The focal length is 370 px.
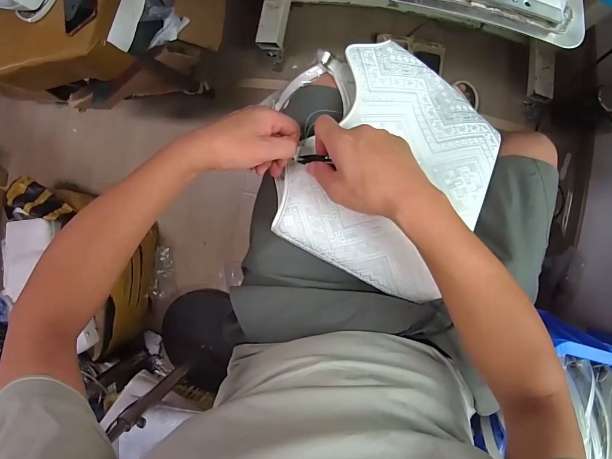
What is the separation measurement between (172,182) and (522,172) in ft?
1.46

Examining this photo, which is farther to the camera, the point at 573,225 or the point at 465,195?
the point at 573,225

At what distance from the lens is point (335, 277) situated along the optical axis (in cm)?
43.8

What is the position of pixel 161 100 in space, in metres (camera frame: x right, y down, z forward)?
(-0.488, -0.443, 1.147)

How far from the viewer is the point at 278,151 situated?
1.264 ft

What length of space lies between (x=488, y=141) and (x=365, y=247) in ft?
0.84

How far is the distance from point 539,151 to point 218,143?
0.46m

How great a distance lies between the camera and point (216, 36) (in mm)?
887

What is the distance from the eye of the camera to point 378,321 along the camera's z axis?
41.0 centimetres

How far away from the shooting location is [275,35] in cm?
89.5

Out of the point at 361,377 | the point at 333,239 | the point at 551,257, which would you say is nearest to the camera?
the point at 361,377

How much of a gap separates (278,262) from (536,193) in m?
0.36

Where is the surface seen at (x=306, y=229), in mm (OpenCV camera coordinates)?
(0, 0, 419)

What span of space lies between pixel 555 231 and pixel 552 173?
58.5 centimetres

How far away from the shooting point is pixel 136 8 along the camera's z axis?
1.829ft

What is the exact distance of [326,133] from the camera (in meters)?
0.38

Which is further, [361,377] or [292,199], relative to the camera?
[292,199]

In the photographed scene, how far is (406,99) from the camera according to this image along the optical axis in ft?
1.55

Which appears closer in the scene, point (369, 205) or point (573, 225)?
point (369, 205)

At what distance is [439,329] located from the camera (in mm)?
407

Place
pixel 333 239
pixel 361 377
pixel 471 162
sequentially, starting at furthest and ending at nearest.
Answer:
pixel 471 162, pixel 333 239, pixel 361 377

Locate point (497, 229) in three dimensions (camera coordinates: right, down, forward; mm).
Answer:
(252, -2, 443)

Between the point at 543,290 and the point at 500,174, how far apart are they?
1.796ft
